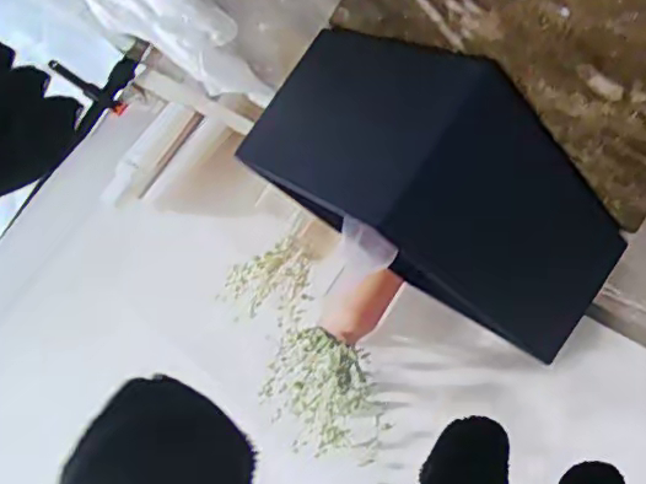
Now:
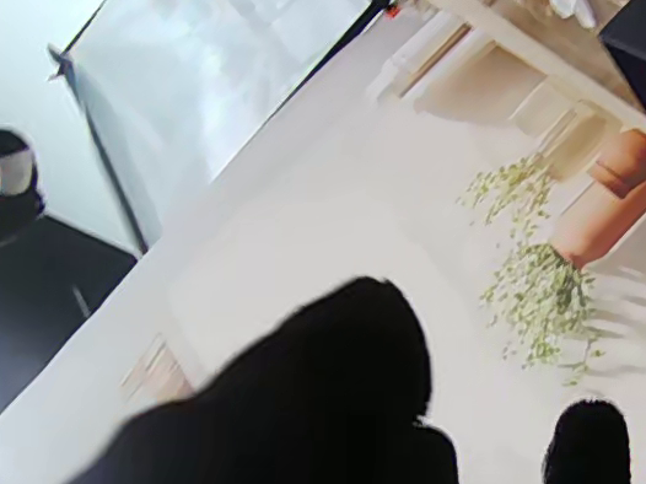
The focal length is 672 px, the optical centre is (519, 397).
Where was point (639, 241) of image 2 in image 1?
[404, 308]
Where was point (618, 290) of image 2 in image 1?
[394, 360]
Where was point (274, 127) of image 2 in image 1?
[10, 248]
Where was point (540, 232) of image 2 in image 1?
[308, 316]
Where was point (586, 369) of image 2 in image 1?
[379, 444]
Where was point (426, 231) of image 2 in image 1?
[194, 333]
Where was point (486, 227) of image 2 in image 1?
[255, 319]
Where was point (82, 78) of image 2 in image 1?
out of view
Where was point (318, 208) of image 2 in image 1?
[75, 328]
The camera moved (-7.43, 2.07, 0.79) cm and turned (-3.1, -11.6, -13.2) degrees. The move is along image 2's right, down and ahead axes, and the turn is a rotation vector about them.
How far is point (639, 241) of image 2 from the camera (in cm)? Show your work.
Same point in image 1: (404, 308)
Lens distortion: small
Without the rotation = (404, 308) rotated by (3.1, 11.6, 13.2) degrees = (567, 264)
Shift in x = 567 - 639 = -72 px
Pixels from centre = 567 - 519 = 48 px
Depth = (focal length * move right - pixels from centre * move ahead) / shift = (672 * (-7.43) - 48 * 0.79) / (-72) = (-4992.96 - 37.92) / (-72) = -5030.88 / (-72) = 69.9 cm
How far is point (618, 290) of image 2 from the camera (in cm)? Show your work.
Same point in image 1: (394, 360)
Lens distortion: small
Without the rotation = (394, 360) rotated by (3.1, 11.6, 13.2) degrees = (546, 313)
Shift in x = 546 - 618 = -72 px
Pixels from centre = 546 - 519 = 27 px
Depth = (focal length * move right - pixels from centre * move ahead) / shift = (672 * (-7.43) - 27 * 0.79) / (-72) = (-4992.96 - 21.33) / (-72) = -5014.29 / (-72) = 69.6 cm
